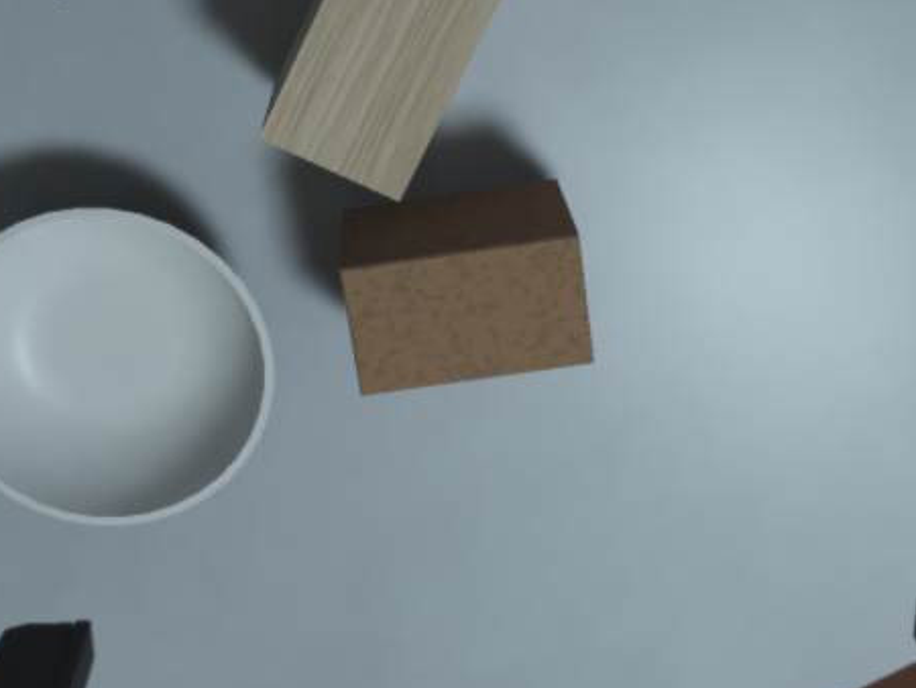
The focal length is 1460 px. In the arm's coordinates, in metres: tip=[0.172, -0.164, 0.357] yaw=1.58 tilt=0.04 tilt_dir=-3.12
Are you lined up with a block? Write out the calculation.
Block: pixel (383, 45)
Going straight down, the gripper lands at: (421, 45)
Gap right in the picture ≈ -0.010 m
Gap up in the picture ≈ 0.001 m
Picture right, in the arm's axes = (cos(yaw), sin(yaw)) = (cos(1.58), sin(1.58)) = (-0.009, 1.000)
Picture up, in the arm's axes = (-sin(yaw), cos(yaw)) = (-1.000, -0.009)
Move = gap right · picture right + gap up · picture up = -0.010 · (-0.009, 1.000) + 0.001 · (-1.000, -0.009) = (-0.001, -0.010) m
New position = tip + move = (0.172, -0.164) + (-0.001, -0.010) = (0.171, -0.174) m
Length of the move = √((-0.001)² + (-0.010)²) = 0.010 m
Lined up (within 0.02 m)? 0.010 < 0.02, so yes
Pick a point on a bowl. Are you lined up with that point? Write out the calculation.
Bowl: pixel (100, 367)
Going straight down, the gripper lands at: (421, 45)
Gap right in the picture ≈ -0.110 m
Gap up in the picture ≈ -0.121 m
Picture right, in the arm's axes = (cos(yaw), sin(yaw)) = (cos(1.58), sin(1.58)) = (-0.009, 1.000)
Picture up, in the arm's axes = (-sin(yaw), cos(yaw)) = (-1.000, -0.009)
Move = gap right · picture right + gap up · picture up = -0.110 · (-0.009, 1.000) + (-0.121) · (-1.000, -0.009) = (0.122, -0.109) m
New position = tip + move = (0.172, -0.164) + (0.122, -0.109) = (0.294, -0.273) m
Length of the move = √(0.122² + (-0.109)²) = 0.164 m
Lined up (within 0.02 m)? 0.164 ≥ 0.02, so no
